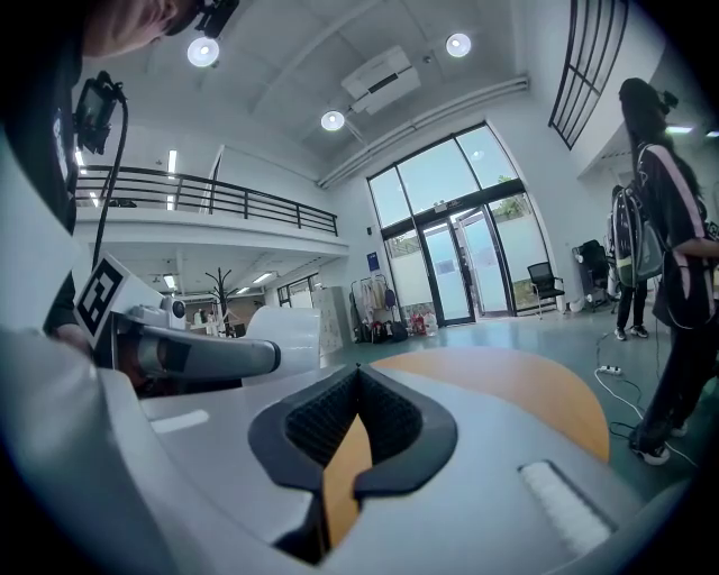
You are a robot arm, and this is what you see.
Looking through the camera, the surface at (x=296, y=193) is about 3.77 m away.
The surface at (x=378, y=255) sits 3.95 m from the camera.
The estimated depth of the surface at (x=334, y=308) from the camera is 4.28 m.
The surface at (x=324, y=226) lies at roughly 4.30 m from the camera.
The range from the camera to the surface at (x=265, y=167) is 3.18 m.
